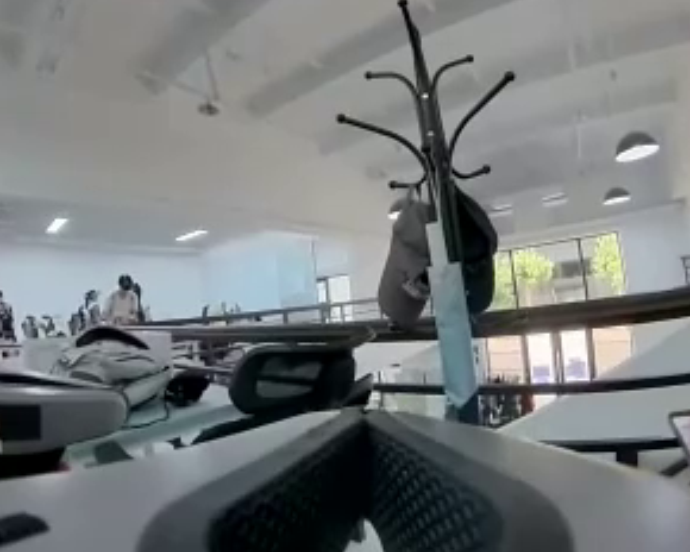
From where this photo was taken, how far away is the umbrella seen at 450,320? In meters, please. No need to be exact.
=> Approx. 0.6 m.
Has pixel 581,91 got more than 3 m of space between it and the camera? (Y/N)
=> Y.
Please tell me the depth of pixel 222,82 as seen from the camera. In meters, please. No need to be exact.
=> Approx. 3.7 m.
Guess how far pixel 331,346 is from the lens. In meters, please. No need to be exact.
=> Approx. 0.7 m.
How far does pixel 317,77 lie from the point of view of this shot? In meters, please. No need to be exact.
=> Approx. 3.9 m.
